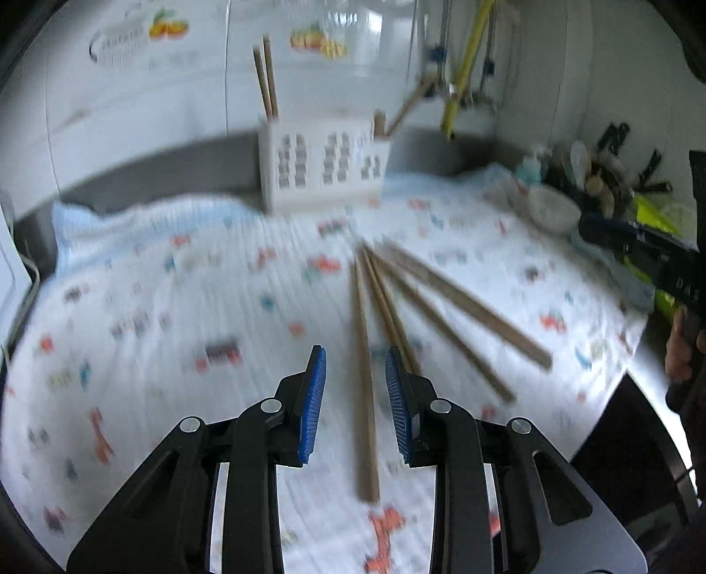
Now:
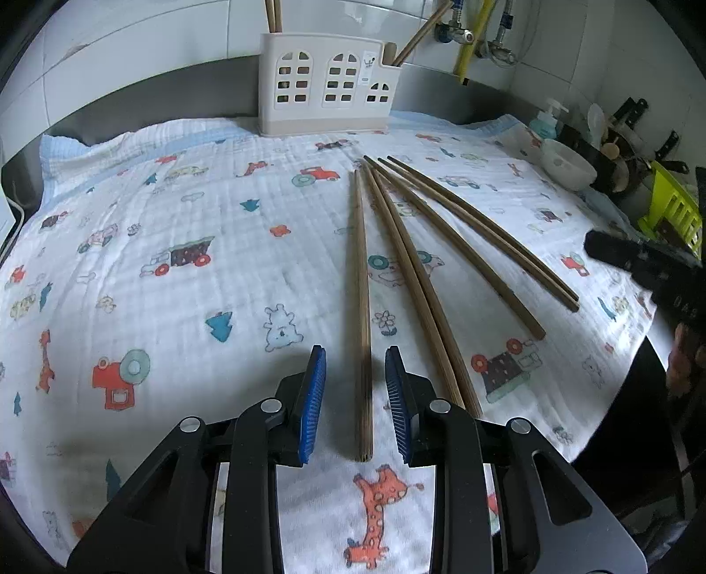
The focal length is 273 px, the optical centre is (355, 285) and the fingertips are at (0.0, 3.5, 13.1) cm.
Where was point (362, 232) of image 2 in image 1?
[363, 326]
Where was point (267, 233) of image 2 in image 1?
[286, 331]
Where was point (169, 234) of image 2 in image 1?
[200, 329]
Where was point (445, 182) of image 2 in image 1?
[434, 257]
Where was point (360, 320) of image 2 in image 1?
[367, 406]
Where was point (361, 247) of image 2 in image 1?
[363, 341]
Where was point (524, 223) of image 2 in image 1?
[507, 289]
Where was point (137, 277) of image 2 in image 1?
[180, 372]
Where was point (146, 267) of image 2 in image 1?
[185, 361]
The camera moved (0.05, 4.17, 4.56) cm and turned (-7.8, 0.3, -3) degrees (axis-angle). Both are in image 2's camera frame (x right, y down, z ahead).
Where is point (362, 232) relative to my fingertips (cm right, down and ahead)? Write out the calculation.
In image 1: (363, 326)
Lens distortion: small
Corrected for the turn = (363, 326) rotated by (7.8, -0.3, 3) degrees = (360, 289)
Disparity in y = 289 − 232 = 57 px
Pixels from centre = 289 − 285 = 4 px
Depth = (focal length × move down − pixels from centre × move ahead) / disparity = (273 × 4.17 − 4 × 4.56) / 57 = (1138.41 − 18.24) / 57 = 1120.17 / 57 = 19.7 cm
Right of the camera = (x − centre x) × depth / focal length = (362 − 355) × 19.7 / 273 = 0.5 cm
Down from the camera = (y − centre y) × depth / focal length = (232 − 285) × 19.7 / 273 = -3.8 cm
Offset = (right, down, depth) − fingertips = (0.5, -3.8, 19.7) − (0.0, 3.5, 13.1) = (0.5, -7.3, 6.6) cm
Between the fingers? no
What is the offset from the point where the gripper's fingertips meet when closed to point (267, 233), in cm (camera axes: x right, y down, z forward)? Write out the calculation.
In image 1: (286, 331)
Lens distortion: too large to triangulate
Estimated depth ≈ 17.9 cm
Right of the camera ≈ -6.1 cm
Down from the camera ≈ -3.6 cm
Offset = (right, down, depth) − fingertips = (-6.1, -3.6, 17.9) − (0.0, 3.5, 13.1) = (-6.1, -7.1, 4.8) cm
Between the fingers? no
